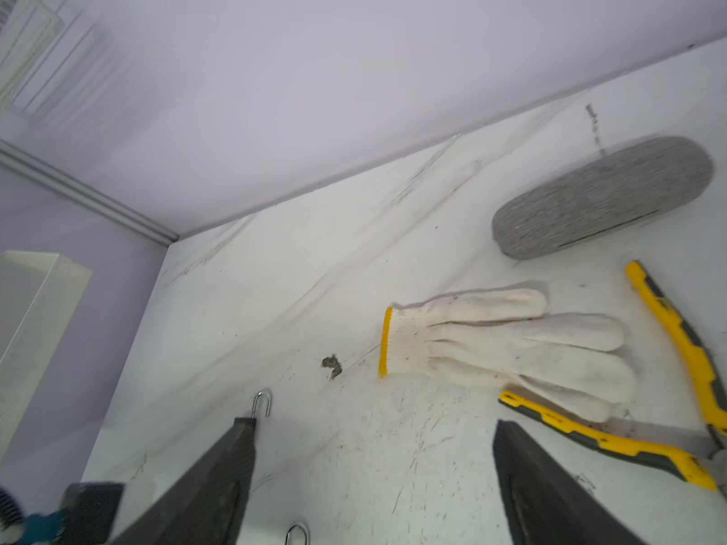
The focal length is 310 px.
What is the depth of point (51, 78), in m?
0.424
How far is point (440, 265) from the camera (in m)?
0.342
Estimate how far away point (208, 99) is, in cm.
43.0
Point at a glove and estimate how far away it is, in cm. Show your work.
Position in the image: (471, 339)
Edges: (503, 388), (524, 289)
Size in the image = √((524 - 503)² + (388 - 289)²) = 101 px
Real size ≈ 8.4 cm
Depth = focal length · real size / size in the image = 310 · 8.4 / 101 = 25.8 cm
